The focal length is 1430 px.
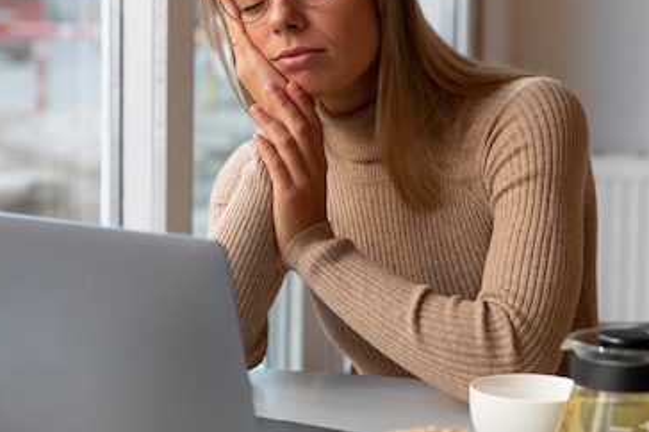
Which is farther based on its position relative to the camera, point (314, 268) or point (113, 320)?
point (314, 268)

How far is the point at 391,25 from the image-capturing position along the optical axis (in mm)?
1593

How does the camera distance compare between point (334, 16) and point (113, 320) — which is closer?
point (113, 320)

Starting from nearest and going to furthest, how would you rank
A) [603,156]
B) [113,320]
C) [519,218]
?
1. [113,320]
2. [519,218]
3. [603,156]

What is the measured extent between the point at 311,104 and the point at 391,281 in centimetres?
26

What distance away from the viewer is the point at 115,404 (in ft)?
3.43

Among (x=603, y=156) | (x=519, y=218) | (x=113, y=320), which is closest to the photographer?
(x=113, y=320)

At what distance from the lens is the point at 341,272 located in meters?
1.44

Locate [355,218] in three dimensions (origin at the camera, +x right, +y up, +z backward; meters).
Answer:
(0.04, 0.00, -1.67)

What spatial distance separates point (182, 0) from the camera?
6.13 feet

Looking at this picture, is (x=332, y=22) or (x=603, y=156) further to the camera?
(x=603, y=156)

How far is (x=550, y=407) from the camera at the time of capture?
1126mm

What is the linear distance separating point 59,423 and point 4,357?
0.22 feet

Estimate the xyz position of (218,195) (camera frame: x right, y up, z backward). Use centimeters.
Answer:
(-13, 2, -173)

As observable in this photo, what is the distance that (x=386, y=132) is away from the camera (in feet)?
5.24

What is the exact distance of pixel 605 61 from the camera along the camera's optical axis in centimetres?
354

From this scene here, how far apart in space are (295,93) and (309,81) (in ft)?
0.07

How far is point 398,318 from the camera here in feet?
4.61

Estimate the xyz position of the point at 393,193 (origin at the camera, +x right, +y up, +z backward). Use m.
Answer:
(0.08, 0.03, -1.64)

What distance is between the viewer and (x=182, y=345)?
99cm

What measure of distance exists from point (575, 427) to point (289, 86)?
664 mm

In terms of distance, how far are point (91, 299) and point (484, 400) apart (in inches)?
13.2

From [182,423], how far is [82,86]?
0.98 metres
